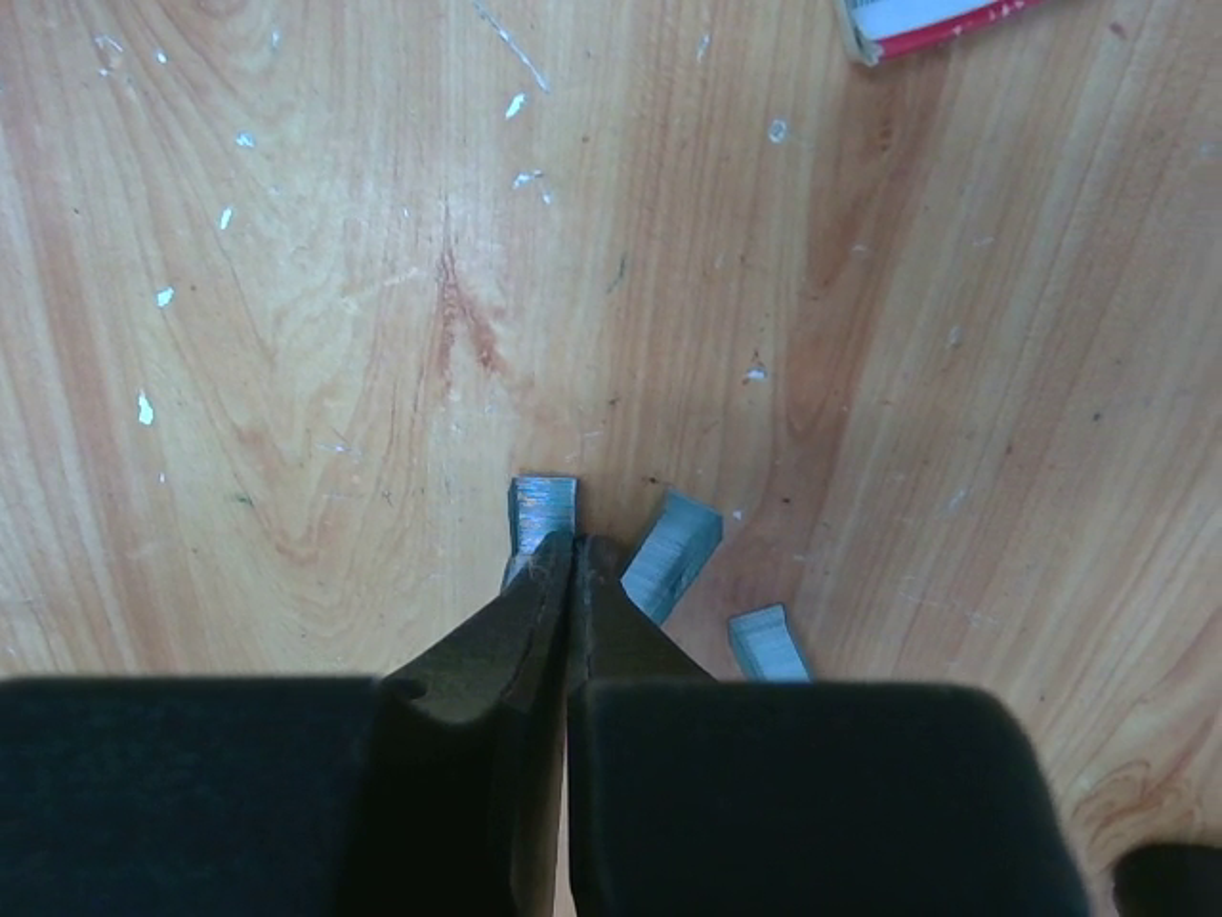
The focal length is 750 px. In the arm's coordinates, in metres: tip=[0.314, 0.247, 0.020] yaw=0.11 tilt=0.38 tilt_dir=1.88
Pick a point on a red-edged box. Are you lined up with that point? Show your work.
Red-edged box: pixel (884, 29)
Where the gripper would land: (575, 540)
Gap right in the picture ≈ 0.044 m
Gap up in the picture ≈ 0.091 m
Picture right, in the arm's axes = (cos(yaw), sin(yaw)) = (cos(0.11), sin(0.11)) = (0.994, 0.110)
Picture up, in the arm's axes = (-sin(yaw), cos(yaw)) = (-0.110, 0.994)
Move = gap right × picture right + gap up × picture up = 0.044 × (0.994, 0.110) + 0.091 × (-0.110, 0.994) = (0.034, 0.095) m
New position = tip + move = (0.314, 0.247) + (0.034, 0.095) = (0.348, 0.342) m
Length of the move = √(0.034² + 0.095²) = 0.101 m
Lined up (within 0.02 m)? 0.101 ≥ 0.02, so no
